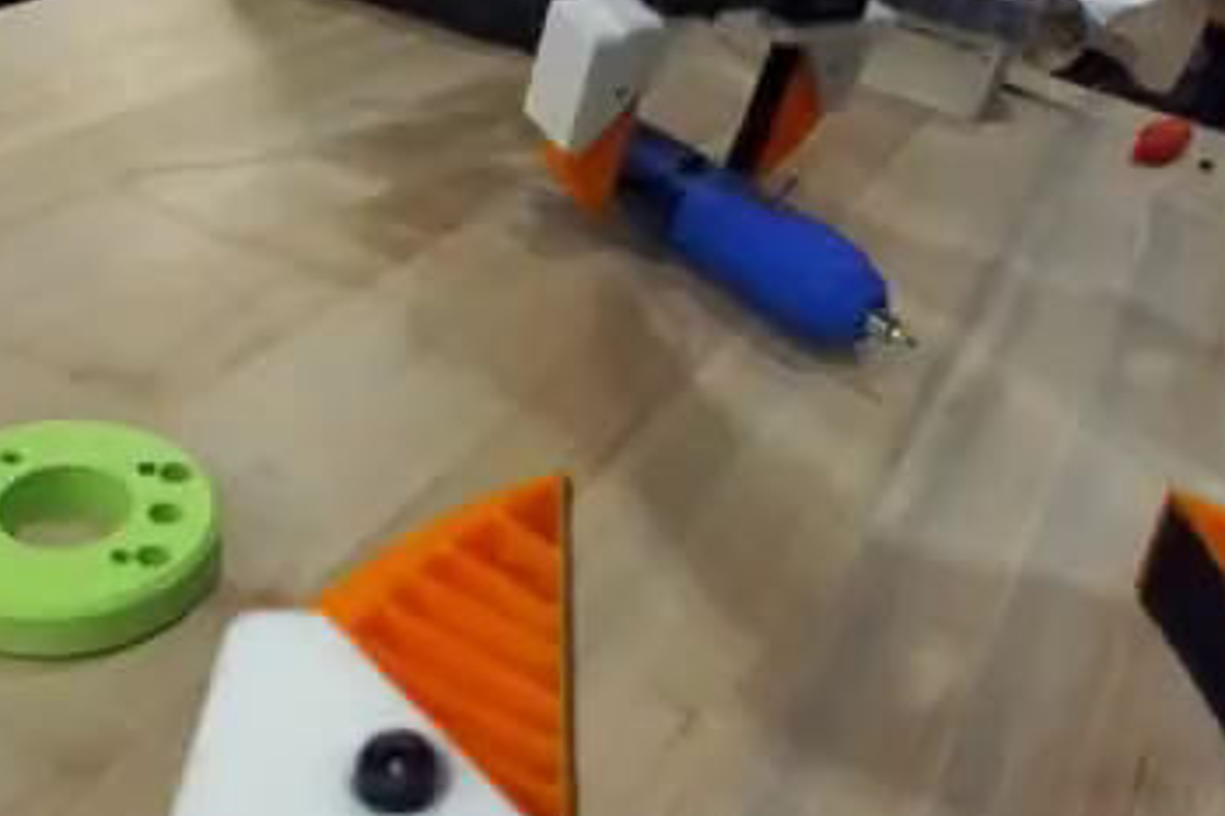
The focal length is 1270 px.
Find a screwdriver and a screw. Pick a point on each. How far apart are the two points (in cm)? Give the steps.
Screwdriver: pixel (796, 271), depth ≈ 53.7 cm
Screw: pixel (400, 775), depth ≈ 13.2 cm
Difference across the image ≈ 16.4 cm
Depth difference = 53.7 - 13.2 = 40.5 cm
Straight-line distance = √(difference across the image² + depth difference²) = √(16.4² + 40.5²) = 43.7 cm
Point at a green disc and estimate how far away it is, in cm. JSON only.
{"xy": [57, 527], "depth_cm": 39.1}
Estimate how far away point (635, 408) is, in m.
0.497
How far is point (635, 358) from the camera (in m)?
0.524
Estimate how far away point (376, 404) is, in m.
0.471
